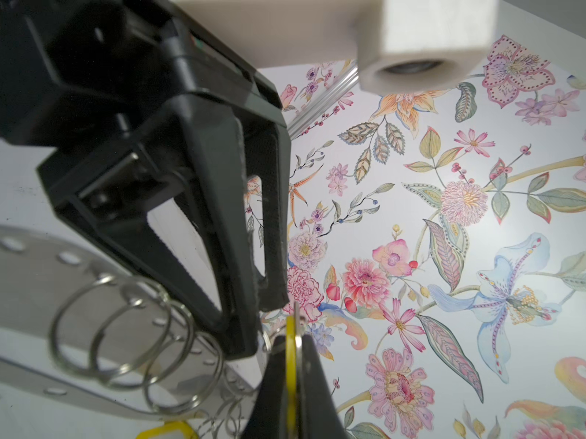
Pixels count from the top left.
what depth is the point at [364, 314] at

621 mm

what depth is the point at [500, 274] at

509 mm

what depth is the point at [529, 329] at

473 mm

what depth is the point at [34, 405] at

309 mm

what depth is the point at [494, 58] at

600 mm

